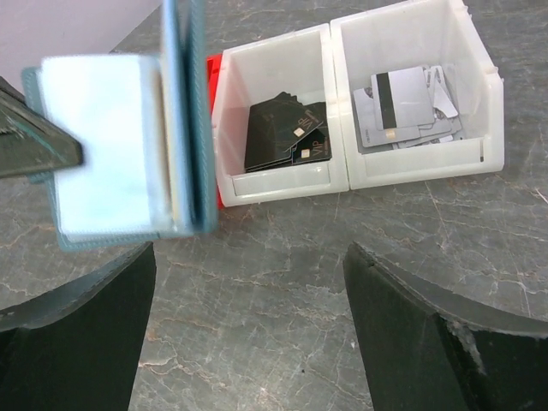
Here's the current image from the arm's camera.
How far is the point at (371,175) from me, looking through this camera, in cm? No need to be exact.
32 centimeters
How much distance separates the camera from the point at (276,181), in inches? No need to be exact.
13 inches
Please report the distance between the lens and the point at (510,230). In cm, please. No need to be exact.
30 centimeters
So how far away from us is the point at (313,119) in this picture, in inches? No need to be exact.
16 inches
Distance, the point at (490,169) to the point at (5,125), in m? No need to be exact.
0.34 meters
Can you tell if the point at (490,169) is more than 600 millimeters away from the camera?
no
